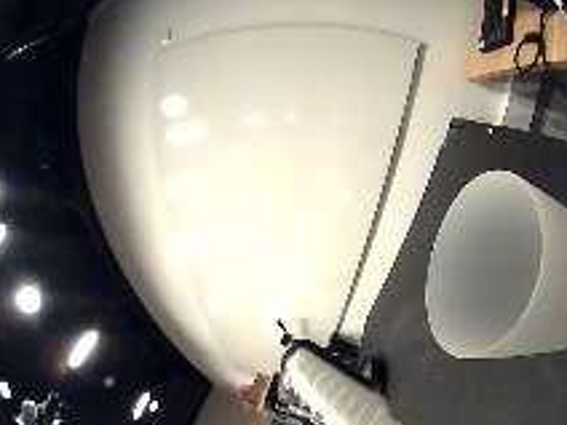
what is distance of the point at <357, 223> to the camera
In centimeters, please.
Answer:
82.6
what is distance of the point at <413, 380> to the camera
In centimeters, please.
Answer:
29.5
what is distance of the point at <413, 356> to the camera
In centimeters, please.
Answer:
34.6
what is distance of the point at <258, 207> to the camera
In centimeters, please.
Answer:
100.8
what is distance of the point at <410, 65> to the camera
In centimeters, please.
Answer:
48.6
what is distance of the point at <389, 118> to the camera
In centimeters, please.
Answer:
59.8
